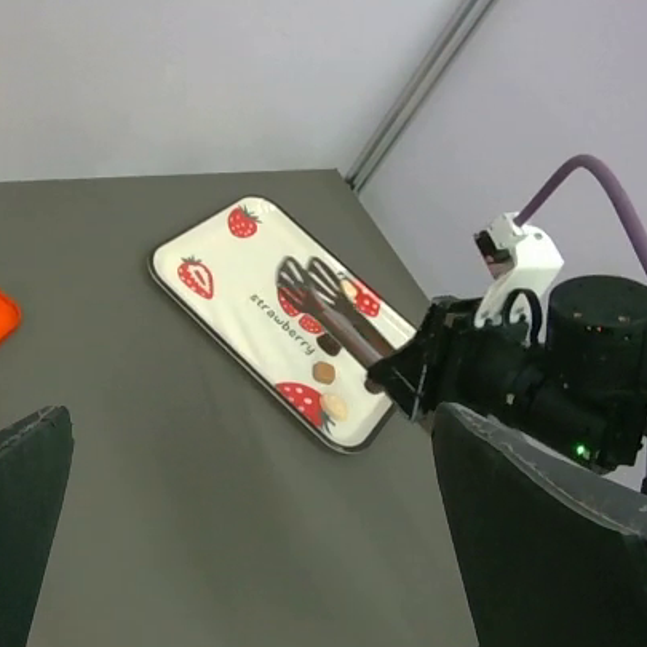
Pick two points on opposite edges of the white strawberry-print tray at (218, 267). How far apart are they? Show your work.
Actual size ≈ 34.7 cm
Edge pixels: (193, 228), (391, 405)
Size in pixels = √((391 - 193)² + (405 - 228)²) = 266 px
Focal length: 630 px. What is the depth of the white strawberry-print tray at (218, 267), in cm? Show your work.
Distance = focal length × actual size / size in pixels = 630 × 34.7 / 266 = 82.2 cm
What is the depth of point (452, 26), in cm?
88.2
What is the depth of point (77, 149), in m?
0.78
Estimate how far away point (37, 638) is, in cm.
49.9
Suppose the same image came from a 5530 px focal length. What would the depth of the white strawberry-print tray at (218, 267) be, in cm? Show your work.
Distance = focal length × actual size / size in pixels = 5530 × 34.7 / 266 = 721.4 cm
